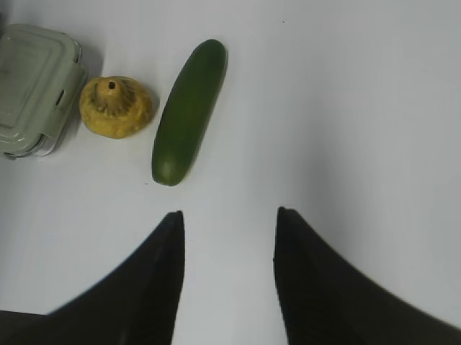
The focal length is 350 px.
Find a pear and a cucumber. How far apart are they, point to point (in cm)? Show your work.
Pear: pixel (117, 108), depth ≈ 35.7 cm
Cucumber: pixel (188, 109), depth ≈ 37.4 cm
Offset in the image plane ≈ 6.9 cm
Depth offset = 37.4 - 35.7 = 1.7 cm
Distance = sqrt(offset in the image plane^2 + depth offset^2) = sqrt(6.9^2 + 1.7^2) = 7.1 cm
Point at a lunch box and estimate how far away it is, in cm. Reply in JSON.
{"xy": [32, 85], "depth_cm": 37.8}
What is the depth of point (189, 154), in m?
0.373
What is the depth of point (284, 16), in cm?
43.8
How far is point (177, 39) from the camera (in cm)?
44.6
